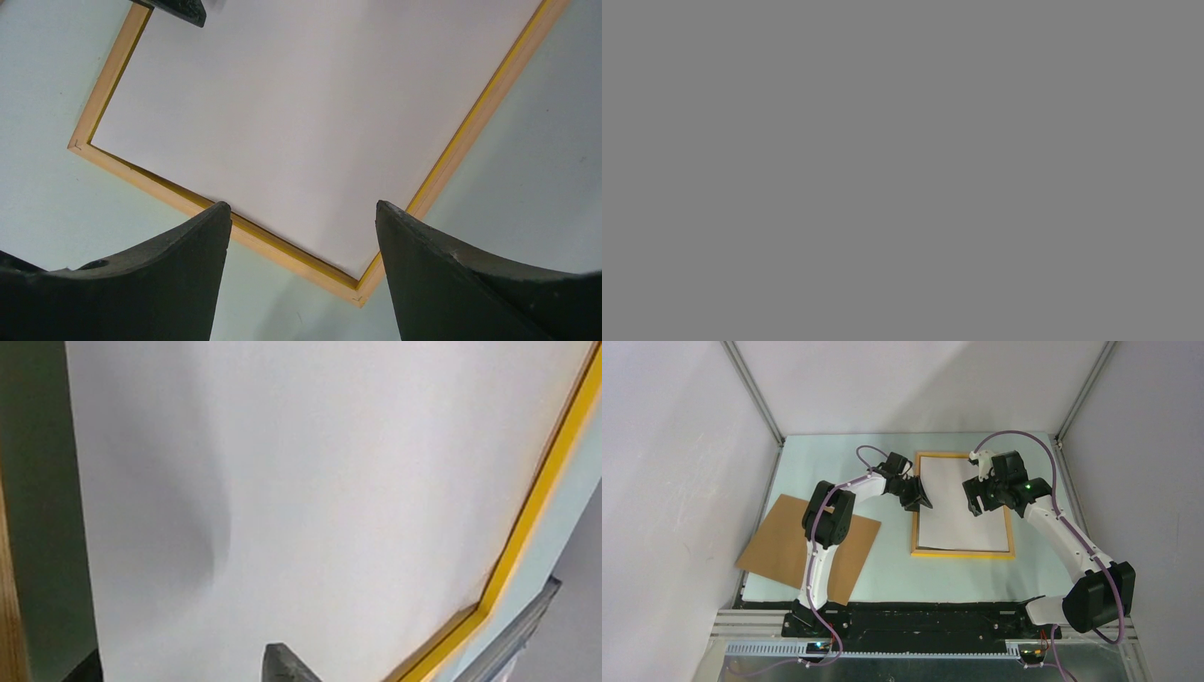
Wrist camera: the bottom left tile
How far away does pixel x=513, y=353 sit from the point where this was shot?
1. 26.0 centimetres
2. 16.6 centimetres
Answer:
1
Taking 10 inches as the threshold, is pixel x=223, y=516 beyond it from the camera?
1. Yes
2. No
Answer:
2
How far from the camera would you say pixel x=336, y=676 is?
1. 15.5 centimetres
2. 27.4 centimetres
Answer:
2
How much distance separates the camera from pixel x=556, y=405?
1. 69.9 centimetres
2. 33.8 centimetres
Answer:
2
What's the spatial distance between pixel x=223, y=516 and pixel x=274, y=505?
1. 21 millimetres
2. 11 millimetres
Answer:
1
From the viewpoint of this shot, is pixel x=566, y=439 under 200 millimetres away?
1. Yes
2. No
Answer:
2
